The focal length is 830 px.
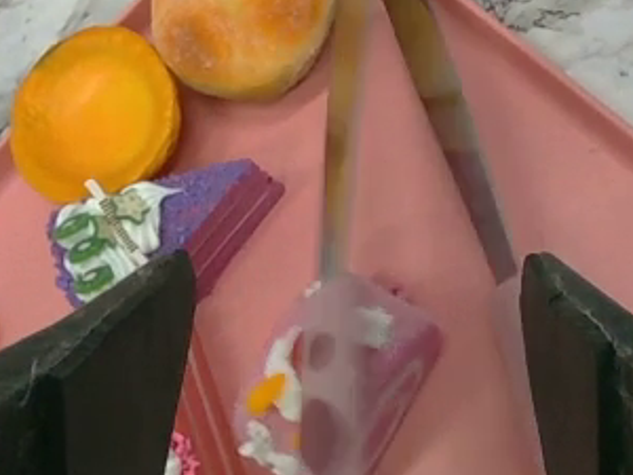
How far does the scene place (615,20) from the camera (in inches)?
10.03

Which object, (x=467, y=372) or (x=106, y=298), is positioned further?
(x=467, y=372)

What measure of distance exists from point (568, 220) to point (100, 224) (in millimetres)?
141

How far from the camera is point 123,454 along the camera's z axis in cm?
12.1

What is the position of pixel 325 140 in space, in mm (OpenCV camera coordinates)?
(3, -33, 275)

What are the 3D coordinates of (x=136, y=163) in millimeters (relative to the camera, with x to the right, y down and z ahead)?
(-58, -24, 272)

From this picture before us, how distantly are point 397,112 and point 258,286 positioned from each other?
0.073 meters

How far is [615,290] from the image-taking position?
237 mm

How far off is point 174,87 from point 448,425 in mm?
137

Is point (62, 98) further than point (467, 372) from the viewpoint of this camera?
Yes

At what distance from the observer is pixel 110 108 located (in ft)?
0.907

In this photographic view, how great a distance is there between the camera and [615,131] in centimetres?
23.8

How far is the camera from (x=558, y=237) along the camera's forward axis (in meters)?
0.246

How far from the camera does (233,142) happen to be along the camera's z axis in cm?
29.0

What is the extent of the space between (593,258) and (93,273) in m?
0.149

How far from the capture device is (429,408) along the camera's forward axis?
25.0 cm

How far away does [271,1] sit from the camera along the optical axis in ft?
0.838

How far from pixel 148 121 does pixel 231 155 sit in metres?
0.031

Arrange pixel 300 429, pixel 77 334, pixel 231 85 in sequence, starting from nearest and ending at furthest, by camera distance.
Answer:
pixel 77 334 → pixel 300 429 → pixel 231 85

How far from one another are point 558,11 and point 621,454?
20.2 cm

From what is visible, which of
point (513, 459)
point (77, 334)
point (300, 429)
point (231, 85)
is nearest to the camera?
point (77, 334)

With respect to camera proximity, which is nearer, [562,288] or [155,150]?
[562,288]

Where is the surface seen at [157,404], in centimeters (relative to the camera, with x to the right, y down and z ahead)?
(-2.5, 2.6, 13.7)
